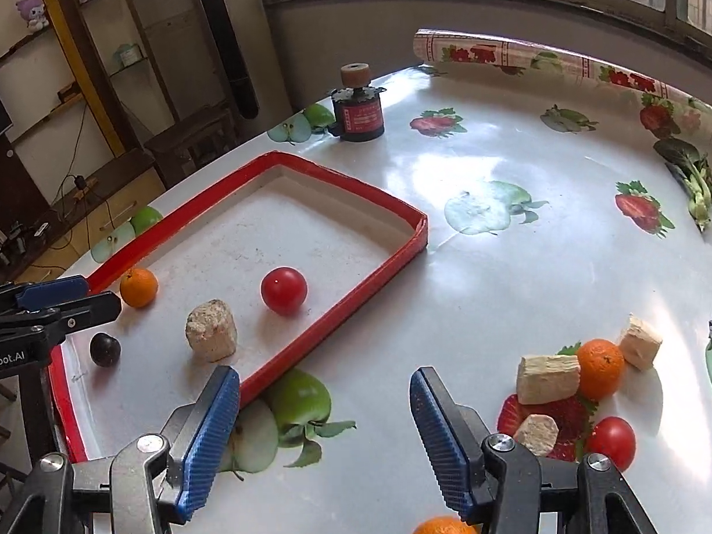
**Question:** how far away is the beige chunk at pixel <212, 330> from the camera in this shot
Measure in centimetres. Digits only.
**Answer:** 22.4

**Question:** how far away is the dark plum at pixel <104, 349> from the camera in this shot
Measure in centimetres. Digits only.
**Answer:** 23.9

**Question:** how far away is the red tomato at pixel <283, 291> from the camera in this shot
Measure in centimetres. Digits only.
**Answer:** 23.8

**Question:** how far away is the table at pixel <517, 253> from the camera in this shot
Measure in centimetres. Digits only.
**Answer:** 25.0

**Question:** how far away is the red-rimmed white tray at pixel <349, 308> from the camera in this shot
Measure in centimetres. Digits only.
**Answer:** 22.9

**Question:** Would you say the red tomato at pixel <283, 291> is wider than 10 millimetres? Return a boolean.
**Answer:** True

